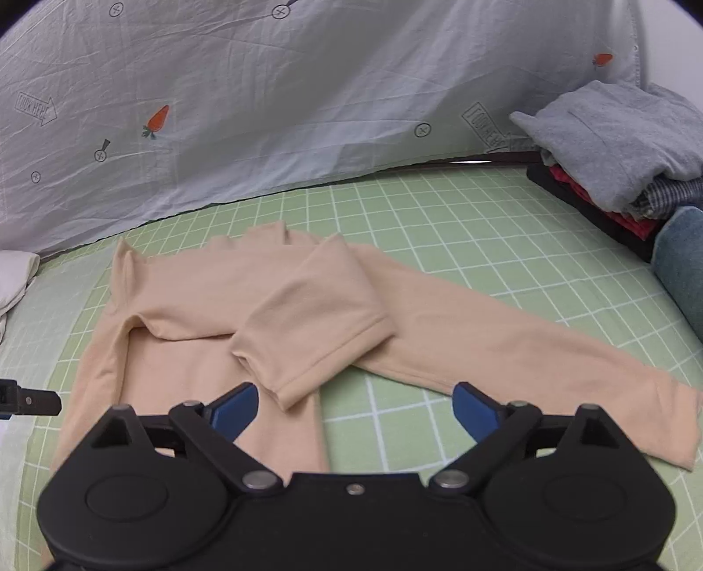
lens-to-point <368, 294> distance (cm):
26.5
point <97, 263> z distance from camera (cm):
41.7
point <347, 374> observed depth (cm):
24.5
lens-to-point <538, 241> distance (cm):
35.2
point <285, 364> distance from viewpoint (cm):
23.8
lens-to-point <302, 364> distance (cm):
23.6
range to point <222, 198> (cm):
49.9
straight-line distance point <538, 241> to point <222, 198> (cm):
48.4
